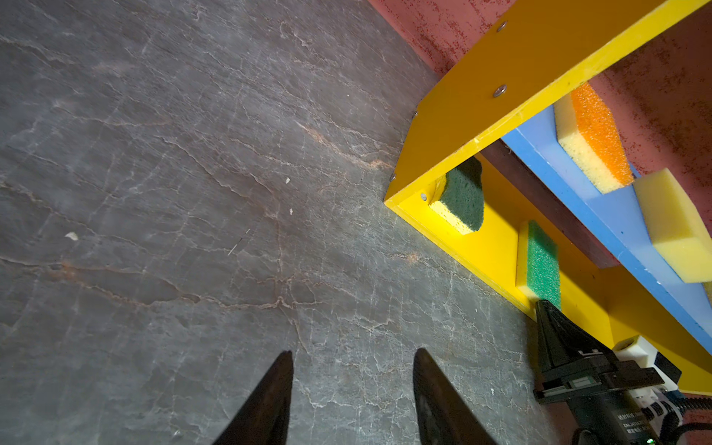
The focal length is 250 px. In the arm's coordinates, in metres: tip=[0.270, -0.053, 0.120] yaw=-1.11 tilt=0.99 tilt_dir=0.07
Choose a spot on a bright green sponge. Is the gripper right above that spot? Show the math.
Bright green sponge: pixel (537, 254)
Where the gripper would land: (272, 353)
Error right in the picture ≈ 0.358 m
Error up in the picture ≈ 0.112 m
Picture right, in the arm's axes = (cos(yaw), sin(yaw)) = (cos(-1.11), sin(-1.11)) = (0.445, -0.896)
Picture up, in the arm's axes = (-sin(yaw), cos(yaw)) = (0.896, 0.445)
Move = error right × picture right + error up × picture up = 0.358 × (0.445, -0.896) + 0.112 × (0.896, 0.445) = (0.260, -0.271) m
New position = tip + move = (0.270, -0.053) + (0.260, -0.271) = (0.530, -0.324) m
Length of the move = √(0.260² + (-0.271)²) = 0.376 m
Lined up (within 0.02 m)? 0.376 ≥ 0.02, so no
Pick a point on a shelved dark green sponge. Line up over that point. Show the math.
Shelved dark green sponge: pixel (458, 200)
Where the gripper would land: (272, 353)
Error right in the picture ≈ 0.195 m
Error up in the picture ≈ 0.153 m
Picture right, in the arm's axes = (cos(yaw), sin(yaw)) = (cos(-1.11), sin(-1.11)) = (0.445, -0.896)
Picture up, in the arm's axes = (-sin(yaw), cos(yaw)) = (0.896, 0.445)
Move = error right × picture right + error up × picture up = 0.195 × (0.445, -0.896) + 0.153 × (0.896, 0.445) = (0.224, -0.107) m
New position = tip + move = (0.270, -0.053) + (0.224, -0.107) = (0.494, -0.160) m
Length of the move = √(0.224² + (-0.107)²) = 0.248 m
Lined up already (within 0.02 m)? 0.248 ≥ 0.02, so no
